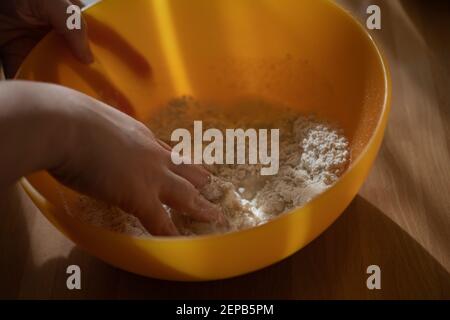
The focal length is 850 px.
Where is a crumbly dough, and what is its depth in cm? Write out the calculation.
Position in the image: (245, 181)
Edge pixels: (73, 211), (347, 143)
Size in the image = sqrt((347 - 73)^2 + (211 - 143)^2) = 282 px
Physical size ≈ 23.0 cm
Depth = focal length * physical size / size in the image = 850 * 23.0 / 282 = 69.3 cm
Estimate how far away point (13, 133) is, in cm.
54.8
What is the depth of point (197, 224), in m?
0.645
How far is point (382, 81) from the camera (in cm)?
64.1
